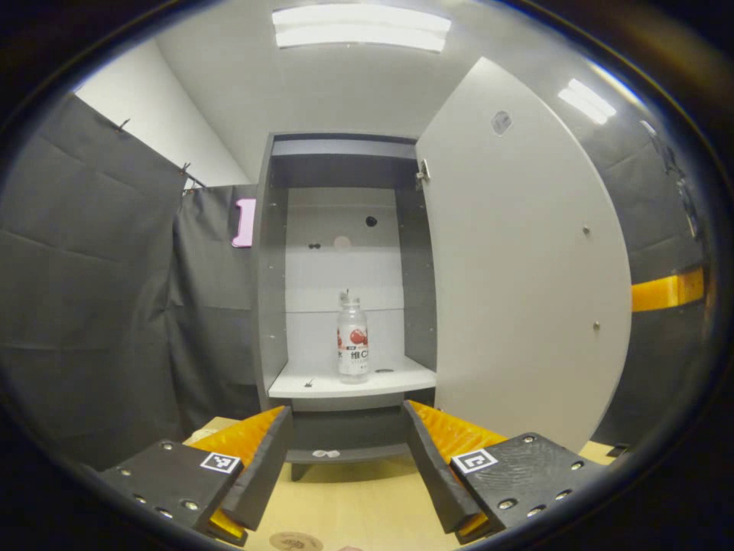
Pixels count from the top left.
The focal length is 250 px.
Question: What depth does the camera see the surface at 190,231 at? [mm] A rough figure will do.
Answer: 1101

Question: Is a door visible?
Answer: Yes

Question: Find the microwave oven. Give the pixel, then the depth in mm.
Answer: Not in the image

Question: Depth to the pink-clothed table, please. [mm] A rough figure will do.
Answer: No pink-clothed table in view

